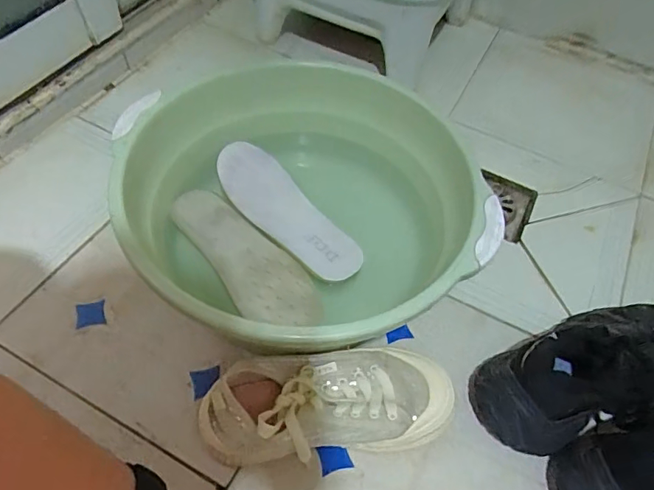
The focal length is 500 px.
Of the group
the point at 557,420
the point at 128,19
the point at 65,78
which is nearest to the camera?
the point at 557,420

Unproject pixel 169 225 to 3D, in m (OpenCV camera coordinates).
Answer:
(-0.176, -0.023, 0.560)

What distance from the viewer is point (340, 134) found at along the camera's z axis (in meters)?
0.652

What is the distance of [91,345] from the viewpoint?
1.739 feet

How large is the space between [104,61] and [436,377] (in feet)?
2.172

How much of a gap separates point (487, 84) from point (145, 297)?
648mm

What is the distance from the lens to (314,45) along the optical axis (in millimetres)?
872

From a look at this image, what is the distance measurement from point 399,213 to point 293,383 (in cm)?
28.1

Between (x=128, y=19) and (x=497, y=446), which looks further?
(x=128, y=19)

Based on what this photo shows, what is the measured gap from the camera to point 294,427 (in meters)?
0.436

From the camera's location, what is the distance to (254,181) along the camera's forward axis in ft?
1.950

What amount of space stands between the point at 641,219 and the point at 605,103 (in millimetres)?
244

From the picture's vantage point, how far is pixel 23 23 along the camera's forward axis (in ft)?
2.088

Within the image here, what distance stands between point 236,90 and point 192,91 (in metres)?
0.052

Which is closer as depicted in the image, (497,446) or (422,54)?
(497,446)

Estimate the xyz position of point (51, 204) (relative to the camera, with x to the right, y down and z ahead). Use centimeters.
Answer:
(-35.1, -5.2, 63.5)

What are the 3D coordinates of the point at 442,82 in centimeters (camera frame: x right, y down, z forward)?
(19.8, -28.0, 84.5)

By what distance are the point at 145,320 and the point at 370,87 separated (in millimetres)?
378

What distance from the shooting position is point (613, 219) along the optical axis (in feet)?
2.272

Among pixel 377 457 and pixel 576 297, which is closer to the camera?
pixel 377 457

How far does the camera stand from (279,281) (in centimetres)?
51.6

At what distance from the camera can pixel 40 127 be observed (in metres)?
0.680

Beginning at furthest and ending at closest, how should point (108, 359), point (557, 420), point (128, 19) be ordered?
point (128, 19)
point (108, 359)
point (557, 420)
